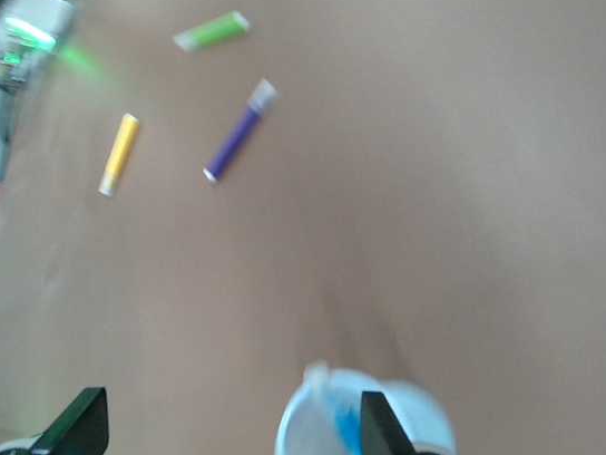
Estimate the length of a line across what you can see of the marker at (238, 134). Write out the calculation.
Actual span ≈ 13.2 cm
Opposite edges: (209, 179), (271, 85)
Span in the image = sqrt((271 - 209)^2 + (179 - 85)^2) = 113 px
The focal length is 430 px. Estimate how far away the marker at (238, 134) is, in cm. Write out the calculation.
Depth = focal length * actual span / span in the image = 430 * 13.2 / 113 = 50.2 cm
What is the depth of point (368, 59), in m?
0.43
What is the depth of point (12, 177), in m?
0.91
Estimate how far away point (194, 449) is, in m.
0.43
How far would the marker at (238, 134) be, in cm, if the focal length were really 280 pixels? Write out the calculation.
Depth = focal length * actual span / span in the image = 280 * 13.2 / 113 = 32.7 cm
